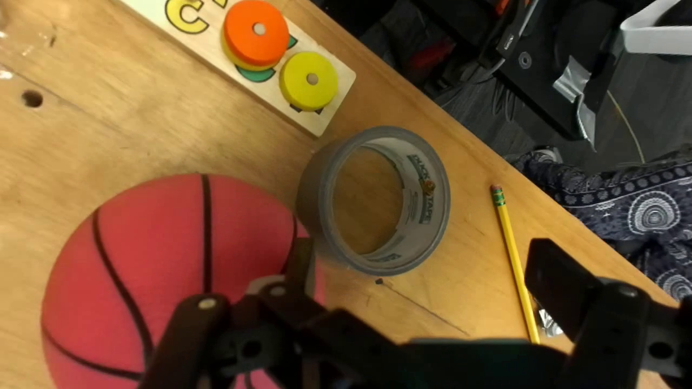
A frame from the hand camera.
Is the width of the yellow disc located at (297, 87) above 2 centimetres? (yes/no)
Yes
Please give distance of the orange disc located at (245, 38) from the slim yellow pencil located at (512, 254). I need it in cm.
26.3 centimetres
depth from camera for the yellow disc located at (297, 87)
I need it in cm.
24.4 centimetres
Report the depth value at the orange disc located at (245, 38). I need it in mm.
222 millimetres
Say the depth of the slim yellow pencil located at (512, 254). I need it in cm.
33.2 centimetres
